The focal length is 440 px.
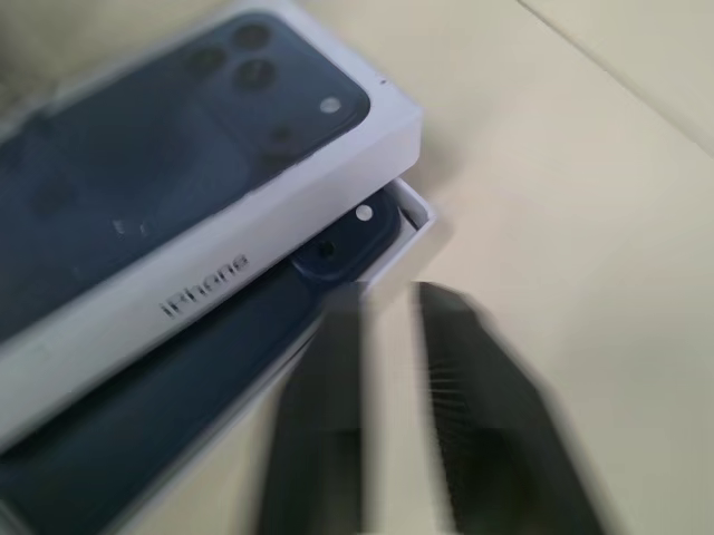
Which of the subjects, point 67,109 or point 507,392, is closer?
point 507,392

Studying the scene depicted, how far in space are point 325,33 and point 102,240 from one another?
4.31 inches

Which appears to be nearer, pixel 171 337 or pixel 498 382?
pixel 498 382

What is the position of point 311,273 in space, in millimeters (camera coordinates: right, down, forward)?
(-15, 2, 165)

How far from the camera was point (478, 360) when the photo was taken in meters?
0.07

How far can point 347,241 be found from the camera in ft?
0.56

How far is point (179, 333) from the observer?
153 mm

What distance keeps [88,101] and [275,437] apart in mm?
146

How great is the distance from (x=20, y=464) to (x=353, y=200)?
0.14m

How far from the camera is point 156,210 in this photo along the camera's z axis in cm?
13.6

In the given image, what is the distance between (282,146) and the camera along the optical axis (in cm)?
14.6

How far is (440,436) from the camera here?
0.07 meters

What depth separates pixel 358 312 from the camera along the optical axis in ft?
0.26

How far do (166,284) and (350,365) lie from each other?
0.08 m

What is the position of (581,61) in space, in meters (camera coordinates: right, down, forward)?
(0.117, -0.104, 0.221)

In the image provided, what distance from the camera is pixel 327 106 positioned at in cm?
15.3

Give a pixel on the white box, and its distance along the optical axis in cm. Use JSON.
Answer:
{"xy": [412, 207], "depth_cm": 18.5}
